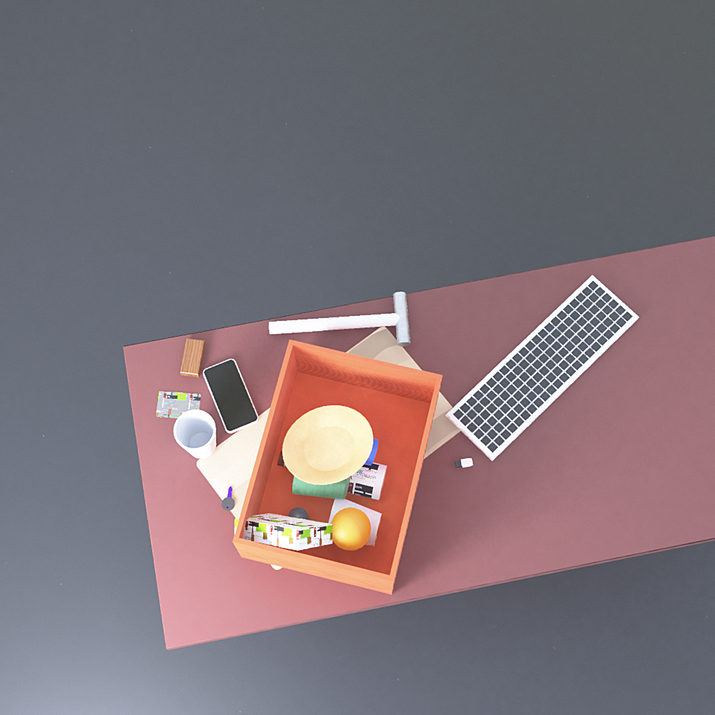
Along the camera's viewing axis, the keyboard @ column 541, row 367 is 247 cm out.
Relative to the camera, the key @ column 228, row 500 sits at a depth of 240 cm.
A straight line from the block @ column 192, row 357 to point column 543, row 125 would be 147 cm long.
From the viewpoint of this photo, the block @ column 192, row 357 is 248 cm away.
In this image, the depth of the plate @ column 327, row 445 is roughly 230 cm.
The camera's distance to point column 89, row 555 comes out to 308 cm.
